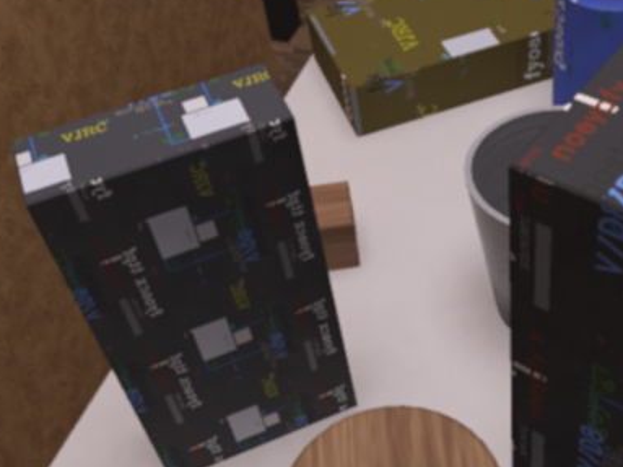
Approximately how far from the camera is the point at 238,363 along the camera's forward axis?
0.389m

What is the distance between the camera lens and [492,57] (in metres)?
0.560

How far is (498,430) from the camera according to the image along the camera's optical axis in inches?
16.35

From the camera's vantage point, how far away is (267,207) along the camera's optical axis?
34.0 cm

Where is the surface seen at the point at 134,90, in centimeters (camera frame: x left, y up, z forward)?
(17.9, 14.6, 101.0)

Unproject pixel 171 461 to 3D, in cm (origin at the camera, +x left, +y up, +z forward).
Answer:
(5.9, -9.8, 41.5)

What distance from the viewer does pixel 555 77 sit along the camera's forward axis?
529 millimetres

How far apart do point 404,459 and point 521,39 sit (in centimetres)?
35.1

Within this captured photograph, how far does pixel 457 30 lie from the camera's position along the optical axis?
57.1cm

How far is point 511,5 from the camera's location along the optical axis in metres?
0.581

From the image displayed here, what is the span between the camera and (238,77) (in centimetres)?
33.8

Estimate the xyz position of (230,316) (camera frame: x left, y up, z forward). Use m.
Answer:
(0.031, -0.032, 0.370)

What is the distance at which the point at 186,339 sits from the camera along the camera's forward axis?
0.370 m
